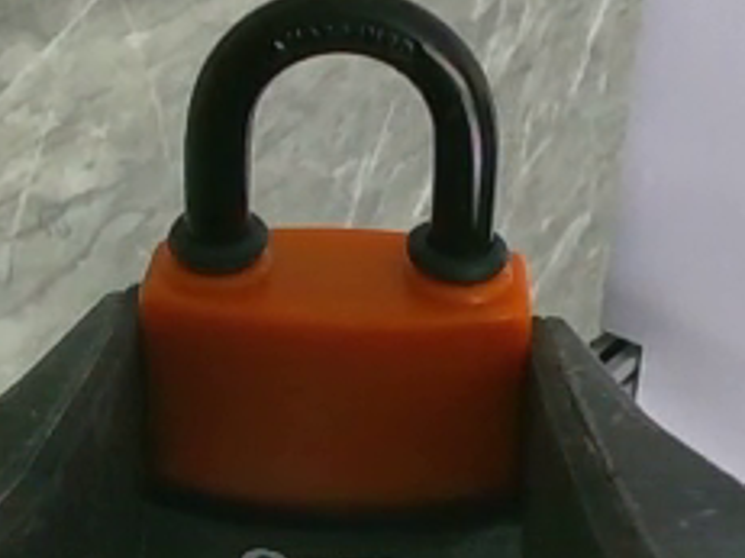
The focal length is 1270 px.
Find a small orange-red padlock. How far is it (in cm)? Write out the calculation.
Position in the image: (333, 372)
Opposite edges: (140, 304), (527, 304)
Apparent span = 527 - 140 = 387 px
Real span ~ 4.0 cm
Distance = focal length * real span / apparent span = 1270 * 4.0 / 387 = 13.1 cm
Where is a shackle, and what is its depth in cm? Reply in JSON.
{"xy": [333, 17], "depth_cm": 12.4}
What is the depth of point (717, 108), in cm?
66.6
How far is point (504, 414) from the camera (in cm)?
13.2
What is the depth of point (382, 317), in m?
0.13
